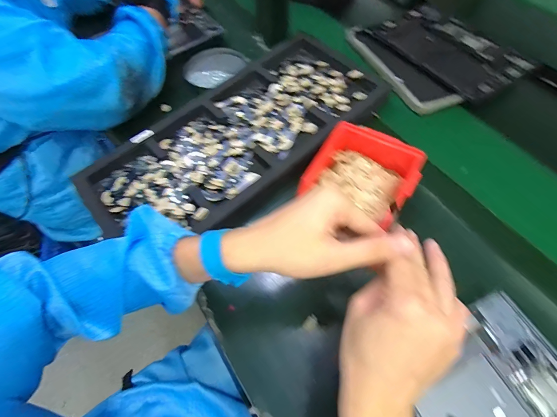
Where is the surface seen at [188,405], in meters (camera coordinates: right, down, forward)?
(-0.130, 0.284, 0.451)

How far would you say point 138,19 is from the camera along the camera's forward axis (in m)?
0.541

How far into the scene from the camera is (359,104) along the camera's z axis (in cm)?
50.4

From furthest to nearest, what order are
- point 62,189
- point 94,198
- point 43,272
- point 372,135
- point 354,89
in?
1. point 62,189
2. point 354,89
3. point 94,198
4. point 372,135
5. point 43,272

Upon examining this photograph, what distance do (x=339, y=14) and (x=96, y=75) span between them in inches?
21.41

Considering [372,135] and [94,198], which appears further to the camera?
[94,198]

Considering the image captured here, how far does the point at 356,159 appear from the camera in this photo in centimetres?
46.0

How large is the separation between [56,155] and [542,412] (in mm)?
778

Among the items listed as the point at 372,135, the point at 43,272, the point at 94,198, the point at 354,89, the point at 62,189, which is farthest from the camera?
the point at 62,189

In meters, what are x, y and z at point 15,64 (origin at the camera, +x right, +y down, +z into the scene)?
(-0.335, -0.184, 0.399)

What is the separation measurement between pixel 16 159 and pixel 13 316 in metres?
0.420

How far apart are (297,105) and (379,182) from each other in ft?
0.636

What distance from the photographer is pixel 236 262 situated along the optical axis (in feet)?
0.891

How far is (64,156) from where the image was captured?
1.924ft

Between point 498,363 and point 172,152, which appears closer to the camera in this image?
point 498,363

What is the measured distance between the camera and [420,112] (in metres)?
0.528

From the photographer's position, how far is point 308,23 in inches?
26.64

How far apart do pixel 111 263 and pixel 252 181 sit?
21.8 centimetres

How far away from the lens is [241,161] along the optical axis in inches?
19.11

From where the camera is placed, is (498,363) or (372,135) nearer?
(498,363)

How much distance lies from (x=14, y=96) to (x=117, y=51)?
0.504ft

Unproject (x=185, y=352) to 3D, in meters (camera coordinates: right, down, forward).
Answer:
(-0.154, 0.239, 0.517)

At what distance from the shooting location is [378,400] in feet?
0.741
